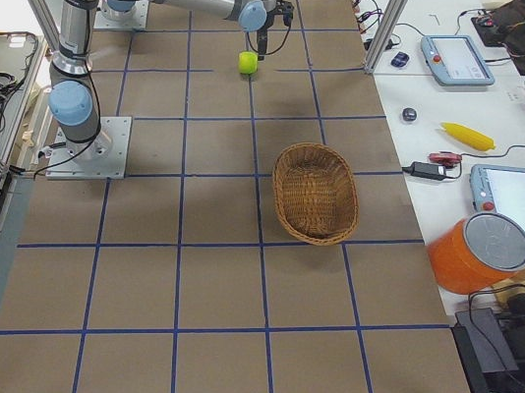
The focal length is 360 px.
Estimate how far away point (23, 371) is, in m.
0.90
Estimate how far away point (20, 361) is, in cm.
91.2
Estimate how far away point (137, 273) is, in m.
1.02
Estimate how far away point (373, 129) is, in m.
1.27
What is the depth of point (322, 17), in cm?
158.2
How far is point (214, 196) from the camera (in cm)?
114.5
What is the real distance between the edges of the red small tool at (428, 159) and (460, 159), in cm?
10.2
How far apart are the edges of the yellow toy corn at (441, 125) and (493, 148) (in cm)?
18.8
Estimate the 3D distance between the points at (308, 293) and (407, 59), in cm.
115.8
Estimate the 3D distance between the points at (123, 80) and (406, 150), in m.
1.09
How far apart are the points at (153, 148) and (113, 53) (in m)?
0.52
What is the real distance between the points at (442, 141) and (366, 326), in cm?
80.1
